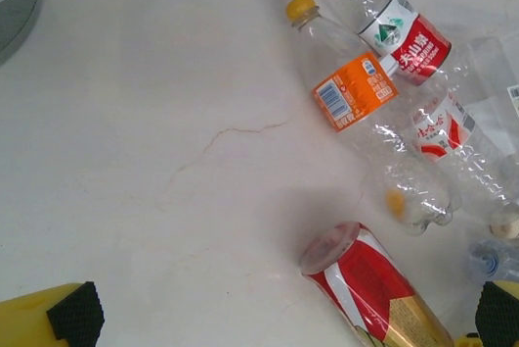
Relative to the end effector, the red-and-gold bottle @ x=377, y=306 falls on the right.
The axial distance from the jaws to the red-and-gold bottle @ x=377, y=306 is 15.0 cm.
